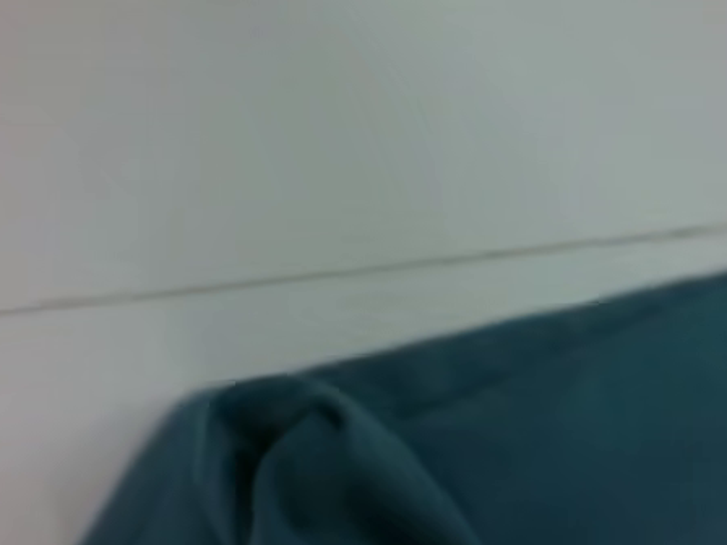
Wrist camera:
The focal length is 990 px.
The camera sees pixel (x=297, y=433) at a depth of 31 centimeters.
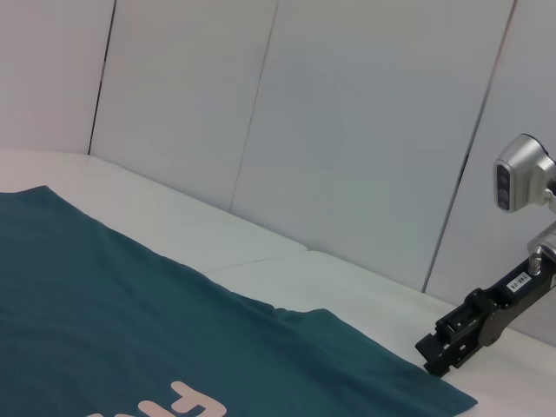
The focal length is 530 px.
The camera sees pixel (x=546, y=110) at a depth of 72 centimeters.
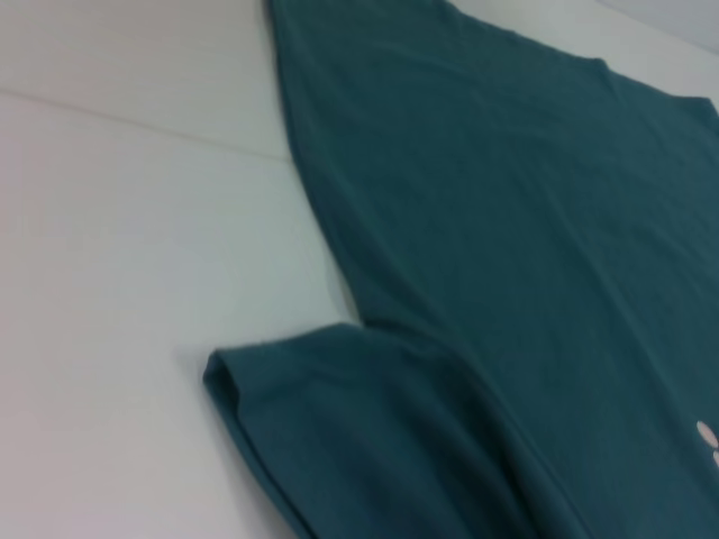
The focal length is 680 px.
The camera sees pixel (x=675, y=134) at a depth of 66 centimeters.
